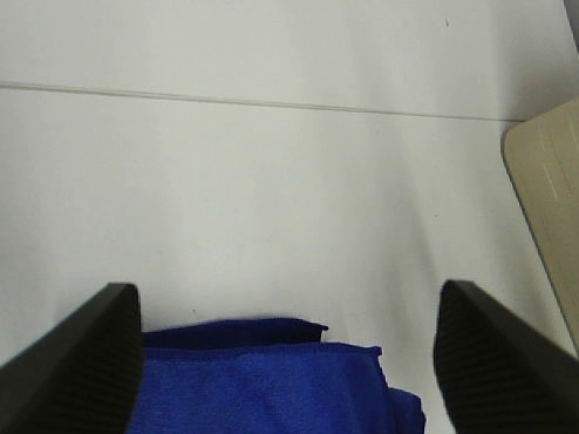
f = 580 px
[INFO] pixel 231,151 camera distance: 366 mm.
[INFO] pixel 453,12 camera distance: 564 mm.
[INFO] pixel 538,313 camera distance: 540 mm.
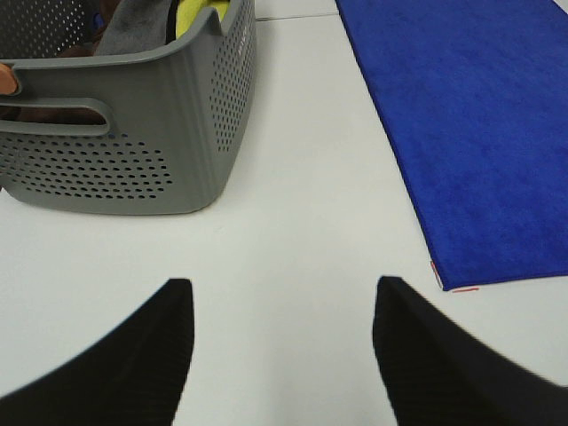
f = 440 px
[INFO] pixel 255,260 camera distance: 415 mm.
[INFO] pixel 272,326 camera distance: 373 mm.
[INFO] pixel 93,78 camera distance: 297 mm.
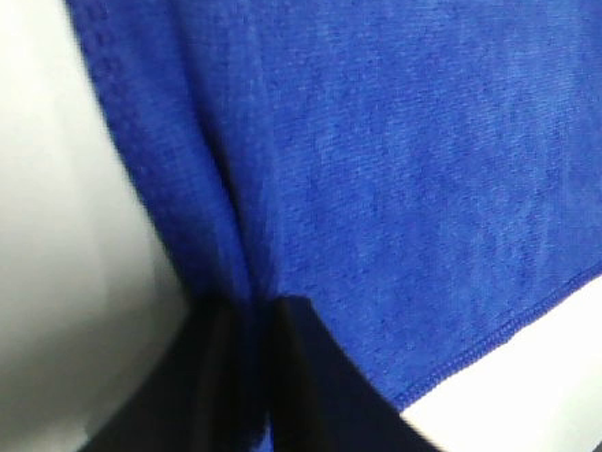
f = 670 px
[INFO] pixel 363,328 camera distance: 167 mm.
[INFO] pixel 44,437 camera distance: 109 mm.
[INFO] pixel 520,44 camera distance: 203 mm.
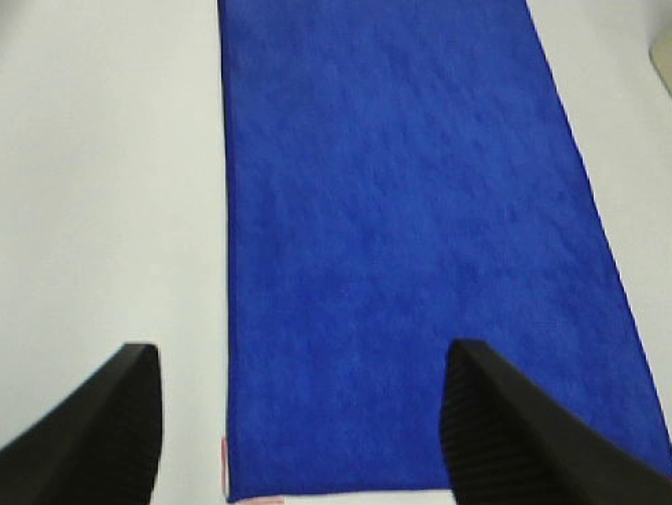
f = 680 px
[INFO] pixel 17,278 camera distance: 336 mm.
[INFO] pixel 326,57 camera distance: 519 mm.
[INFO] pixel 198,449 camera distance: 347 mm.
